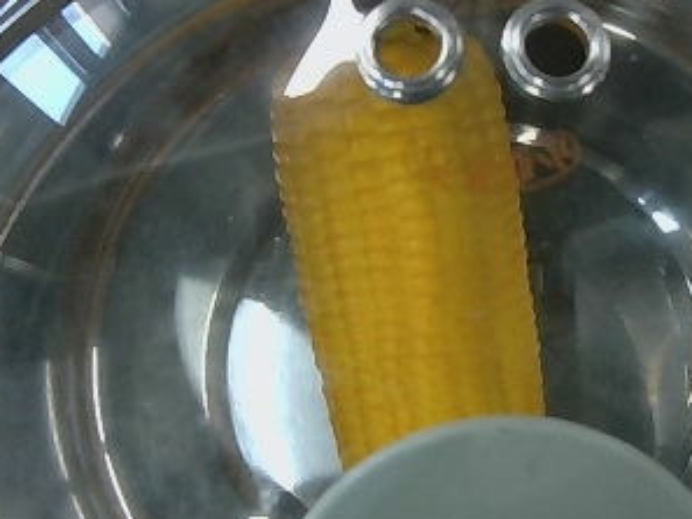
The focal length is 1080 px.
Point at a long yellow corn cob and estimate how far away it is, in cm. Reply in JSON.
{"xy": [401, 194], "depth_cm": 21.8}
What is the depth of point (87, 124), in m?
0.192
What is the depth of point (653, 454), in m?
0.277
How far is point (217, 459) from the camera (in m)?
0.268
